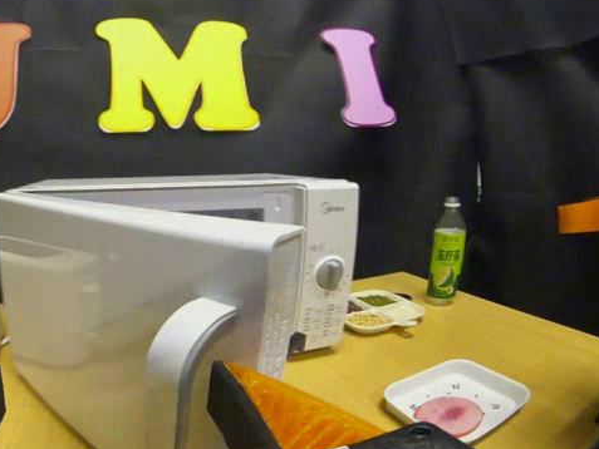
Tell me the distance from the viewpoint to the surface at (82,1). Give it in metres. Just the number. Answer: 0.637
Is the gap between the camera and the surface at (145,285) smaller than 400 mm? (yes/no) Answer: yes
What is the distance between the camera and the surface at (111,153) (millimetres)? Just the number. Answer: 702
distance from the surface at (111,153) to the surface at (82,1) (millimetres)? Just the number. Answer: 397
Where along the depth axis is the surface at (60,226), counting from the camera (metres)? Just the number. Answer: 0.227
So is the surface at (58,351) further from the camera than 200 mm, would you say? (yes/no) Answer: yes
